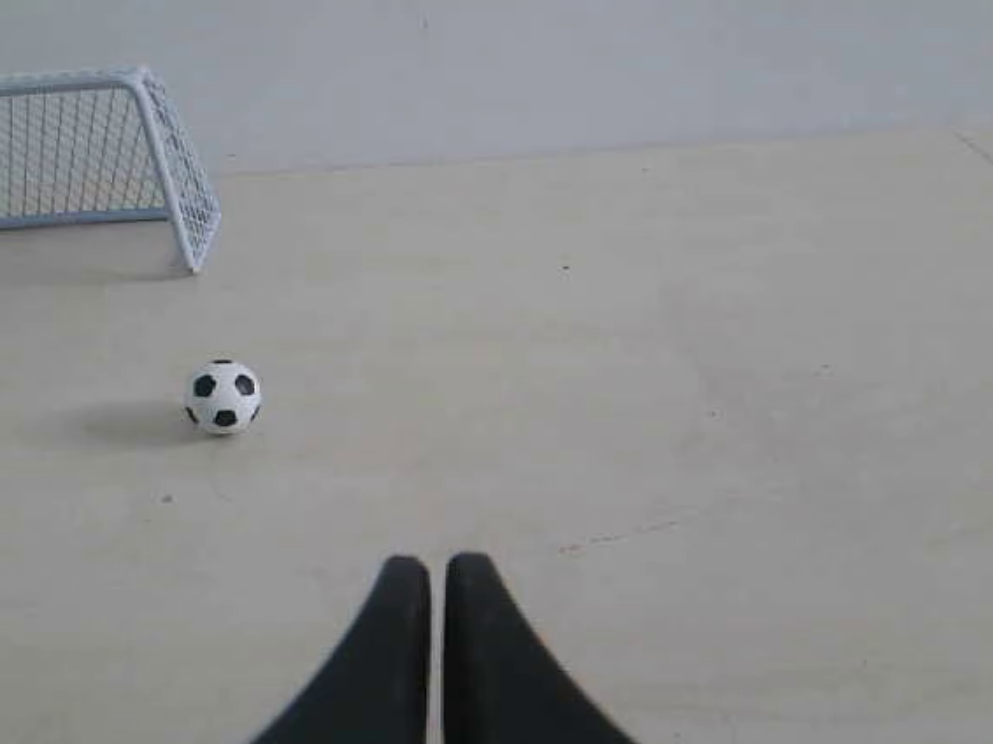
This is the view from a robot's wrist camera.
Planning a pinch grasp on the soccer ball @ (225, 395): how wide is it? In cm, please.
Approximately 3.4 cm.
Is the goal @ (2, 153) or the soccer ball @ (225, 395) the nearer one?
The soccer ball.
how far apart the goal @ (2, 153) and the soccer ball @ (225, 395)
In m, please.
Approximately 0.352 m.
